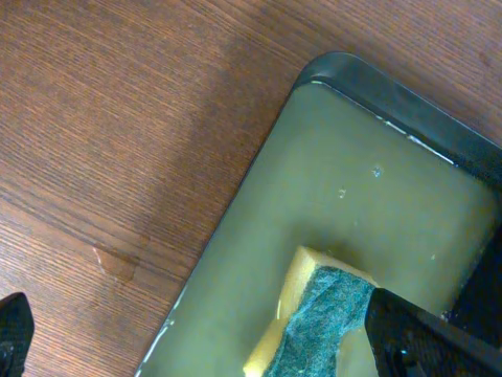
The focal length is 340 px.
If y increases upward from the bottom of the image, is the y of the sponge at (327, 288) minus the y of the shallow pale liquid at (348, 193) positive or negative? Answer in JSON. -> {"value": "negative"}
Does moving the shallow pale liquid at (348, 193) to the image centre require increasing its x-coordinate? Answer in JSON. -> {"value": "no"}
